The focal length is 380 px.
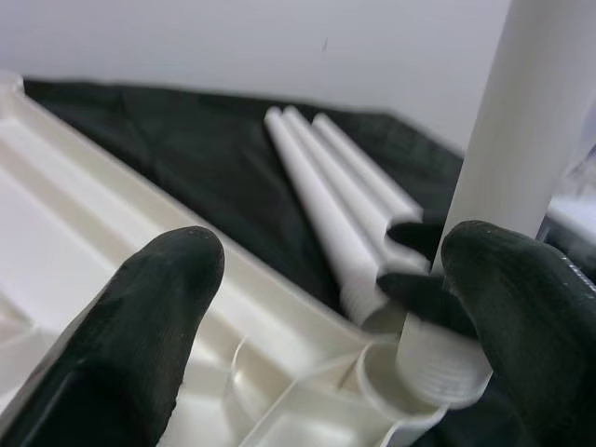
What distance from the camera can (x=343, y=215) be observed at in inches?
14.96

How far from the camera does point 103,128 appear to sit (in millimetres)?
416

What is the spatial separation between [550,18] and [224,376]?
22.0 centimetres

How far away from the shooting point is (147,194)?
0.307 meters

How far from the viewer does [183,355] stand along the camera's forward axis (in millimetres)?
76

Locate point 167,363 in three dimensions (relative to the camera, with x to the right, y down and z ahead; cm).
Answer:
(-2.4, 2.5, 6.7)

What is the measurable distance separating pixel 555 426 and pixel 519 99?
0.373 feet

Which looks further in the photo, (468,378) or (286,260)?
(286,260)

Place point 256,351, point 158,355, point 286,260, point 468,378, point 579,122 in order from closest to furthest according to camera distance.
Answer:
point 158,355 < point 579,122 < point 468,378 < point 256,351 < point 286,260

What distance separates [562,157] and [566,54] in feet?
0.122

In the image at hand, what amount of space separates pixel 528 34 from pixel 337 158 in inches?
14.82

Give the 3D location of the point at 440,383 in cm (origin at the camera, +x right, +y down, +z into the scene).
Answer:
(6.6, 7.8, 18.6)

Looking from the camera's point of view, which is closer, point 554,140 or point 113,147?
point 554,140

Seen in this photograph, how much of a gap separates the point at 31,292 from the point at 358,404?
21.1 cm

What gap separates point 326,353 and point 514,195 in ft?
0.493

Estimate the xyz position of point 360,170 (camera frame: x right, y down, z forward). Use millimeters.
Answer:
(73, -67, 498)

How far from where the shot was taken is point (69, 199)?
1.012 ft

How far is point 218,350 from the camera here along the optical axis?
0.229m

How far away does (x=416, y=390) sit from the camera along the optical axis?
0.195 meters

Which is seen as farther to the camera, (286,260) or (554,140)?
(286,260)

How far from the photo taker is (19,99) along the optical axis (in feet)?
1.205

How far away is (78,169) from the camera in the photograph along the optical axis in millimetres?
337

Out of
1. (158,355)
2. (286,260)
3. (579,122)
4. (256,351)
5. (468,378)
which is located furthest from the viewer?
(286,260)
